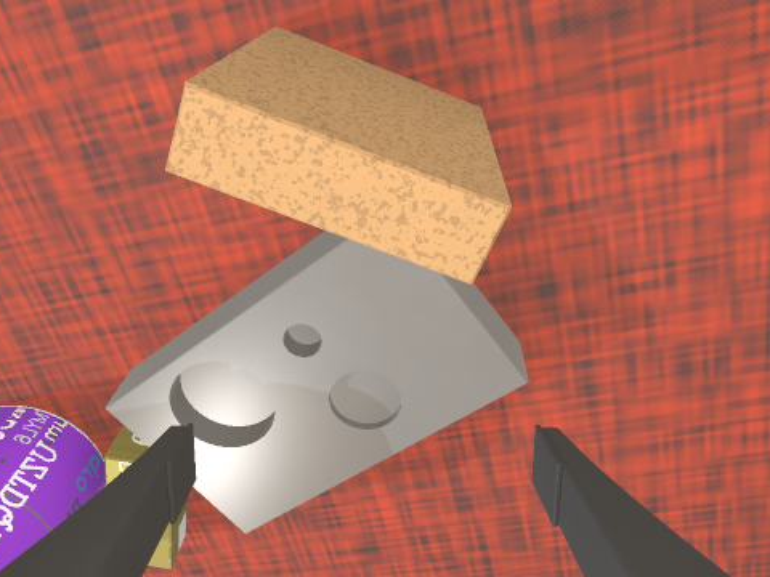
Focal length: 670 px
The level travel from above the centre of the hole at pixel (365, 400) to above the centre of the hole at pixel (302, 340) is 3.5 cm.
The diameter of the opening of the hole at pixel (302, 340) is 1.5 cm.
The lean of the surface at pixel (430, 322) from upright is 90°.
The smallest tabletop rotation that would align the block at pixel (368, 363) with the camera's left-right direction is 37°.
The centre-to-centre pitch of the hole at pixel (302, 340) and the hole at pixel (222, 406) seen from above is 4.7 cm.
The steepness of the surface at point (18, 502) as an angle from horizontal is 90°.
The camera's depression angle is 62°.
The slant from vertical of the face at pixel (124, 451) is 1°.
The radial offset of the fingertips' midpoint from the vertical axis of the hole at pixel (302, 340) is 6.2 cm.
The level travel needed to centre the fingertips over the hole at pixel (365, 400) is 7.9 cm.
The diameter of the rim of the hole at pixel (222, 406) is 4.3 cm.
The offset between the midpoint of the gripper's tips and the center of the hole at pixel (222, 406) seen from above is 10.8 cm.
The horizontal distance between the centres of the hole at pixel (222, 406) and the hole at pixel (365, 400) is 5.8 cm.
